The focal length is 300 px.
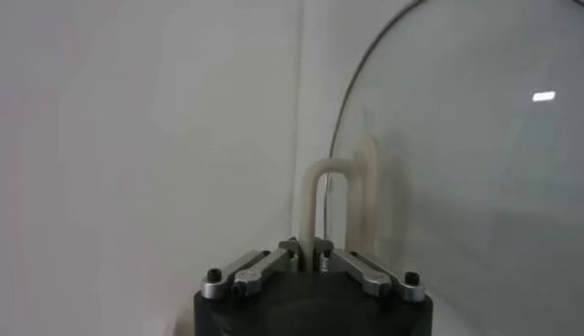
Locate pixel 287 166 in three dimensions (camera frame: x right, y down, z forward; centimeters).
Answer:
(-1.0, -0.5, 52.3)

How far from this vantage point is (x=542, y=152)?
0.115 metres

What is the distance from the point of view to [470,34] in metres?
0.149

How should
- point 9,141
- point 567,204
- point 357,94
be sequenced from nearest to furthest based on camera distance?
point 567,204 < point 357,94 < point 9,141

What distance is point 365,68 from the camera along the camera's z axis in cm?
26.2

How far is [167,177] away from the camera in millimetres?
486

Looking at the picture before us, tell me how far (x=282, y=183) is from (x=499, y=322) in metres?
0.411

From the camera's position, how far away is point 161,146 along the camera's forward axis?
0.480 m

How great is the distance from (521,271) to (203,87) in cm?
46.7

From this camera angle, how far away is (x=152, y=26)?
1.511ft

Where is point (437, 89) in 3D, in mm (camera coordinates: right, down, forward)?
(83, -46, 172)

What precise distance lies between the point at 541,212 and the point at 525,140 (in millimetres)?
29

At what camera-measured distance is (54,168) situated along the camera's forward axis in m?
0.452

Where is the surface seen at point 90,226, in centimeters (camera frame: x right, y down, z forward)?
(-32.1, 9.1, 47.0)

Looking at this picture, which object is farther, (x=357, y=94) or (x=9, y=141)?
(x=9, y=141)

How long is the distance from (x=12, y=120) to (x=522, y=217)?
603 mm

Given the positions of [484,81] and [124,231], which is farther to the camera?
[124,231]

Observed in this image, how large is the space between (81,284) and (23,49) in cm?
36.3

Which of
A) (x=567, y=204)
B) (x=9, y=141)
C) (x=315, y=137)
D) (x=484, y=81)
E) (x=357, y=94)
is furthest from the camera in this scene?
(x=9, y=141)

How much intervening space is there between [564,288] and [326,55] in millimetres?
324

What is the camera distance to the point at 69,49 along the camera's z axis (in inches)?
17.39

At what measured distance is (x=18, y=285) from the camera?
18.07 inches
